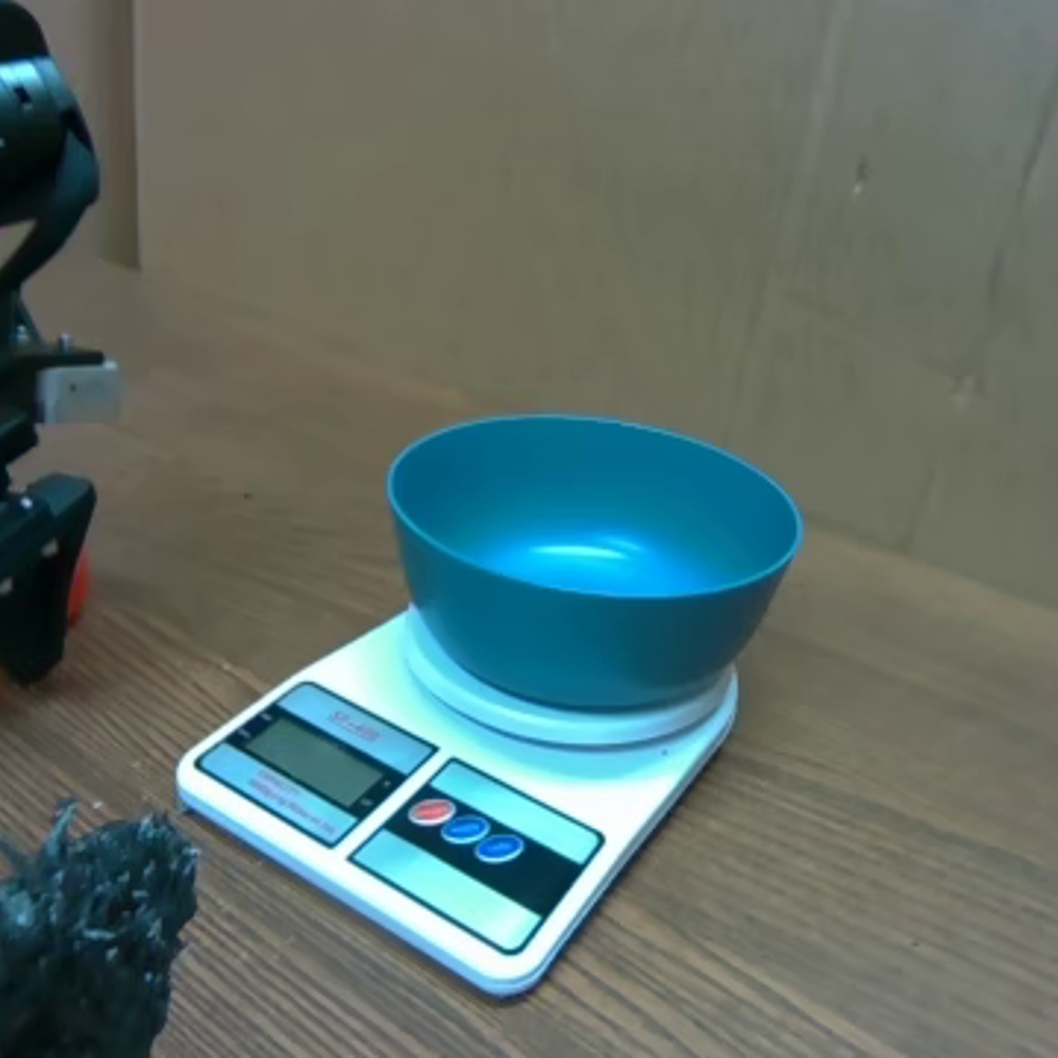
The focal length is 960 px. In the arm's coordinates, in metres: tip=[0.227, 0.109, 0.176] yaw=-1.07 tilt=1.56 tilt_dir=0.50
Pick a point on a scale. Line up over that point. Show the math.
Scale: at (454, 803)
Where the gripper would land: below the picture
Error right in the picture ≈ -0.046 m
Error up in the picture ≈ 0.189 m
Picture right, in the arm's axes = (cos(yaw), sin(yaw)) = (cos(-1.07), sin(-1.07)) = (0.480, -0.877)
Picture up, in the arm's axes = (-sin(yaw), cos(yaw)) = (0.877, 0.480)
Move = error right × picture right + error up × picture up = -0.046 × (0.480, -0.877) + 0.189 × (0.877, 0.480) = (0.144, 0.131) m
New position = tip + move = (0.227, 0.109) + (0.144, 0.131) = (0.371, 0.240) m
Distance to move = √(0.144² + 0.131²) = 0.195 m
Lined up before the move (within 0.02 m)? 0.195 ≥ 0.02, so no
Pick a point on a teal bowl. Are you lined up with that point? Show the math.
Teal bowl: at (598, 533)
Where the gripper would land: below the picture
Error right in the picture ≈ -0.012 m
Error up in the picture ≈ 0.352 m
Picture right, in the arm's axes = (cos(yaw), sin(yaw)) = (cos(-1.07), sin(-1.07)) = (0.480, -0.877)
Picture up, in the arm's axes = (-sin(yaw), cos(yaw)) = (0.877, 0.480)
Move = error right × picture right + error up × picture up = -0.012 × (0.480, -0.877) + 0.352 × (0.877, 0.480) = (0.303, 0.179) m
New position = tip + move = (0.227, 0.109) + (0.303, 0.179) = (0.530, 0.288) m
Distance to move = √(0.303² + 0.179²) = 0.352 m
Lined up (within 0.02 m)? 0.352 ≥ 0.02, so no
